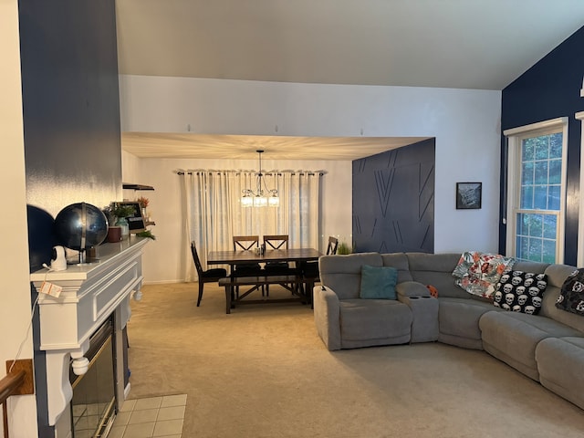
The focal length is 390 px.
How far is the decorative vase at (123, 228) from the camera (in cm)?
280.7
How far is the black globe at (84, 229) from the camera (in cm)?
173.1
